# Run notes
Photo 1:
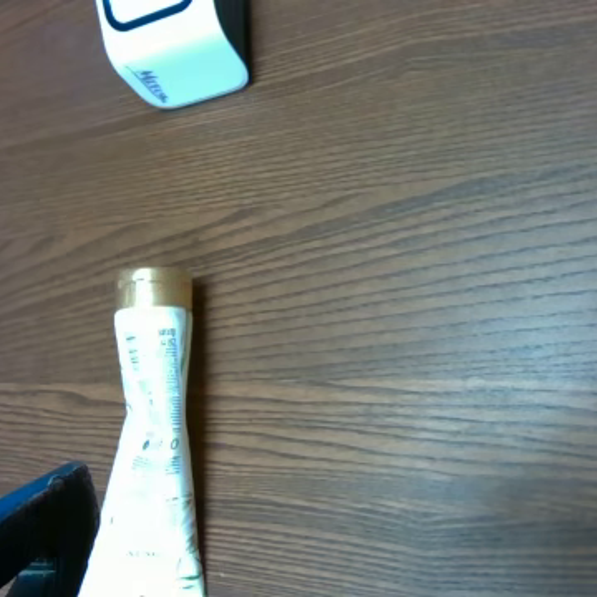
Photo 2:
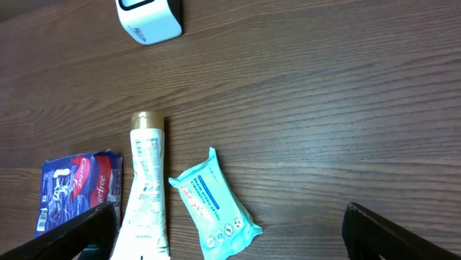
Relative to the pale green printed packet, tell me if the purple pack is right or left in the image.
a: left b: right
a
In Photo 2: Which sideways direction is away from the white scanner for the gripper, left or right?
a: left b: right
b
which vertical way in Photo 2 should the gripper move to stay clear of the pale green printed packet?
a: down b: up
b
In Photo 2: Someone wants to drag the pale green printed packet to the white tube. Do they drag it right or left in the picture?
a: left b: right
a
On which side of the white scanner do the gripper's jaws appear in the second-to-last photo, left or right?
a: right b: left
a
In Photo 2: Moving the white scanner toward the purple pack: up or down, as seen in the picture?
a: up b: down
b
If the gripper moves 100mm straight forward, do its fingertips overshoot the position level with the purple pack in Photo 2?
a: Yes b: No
b
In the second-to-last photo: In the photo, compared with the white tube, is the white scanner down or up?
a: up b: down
a
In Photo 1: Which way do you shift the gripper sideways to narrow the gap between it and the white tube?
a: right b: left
b
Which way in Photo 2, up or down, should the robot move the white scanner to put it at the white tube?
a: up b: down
b
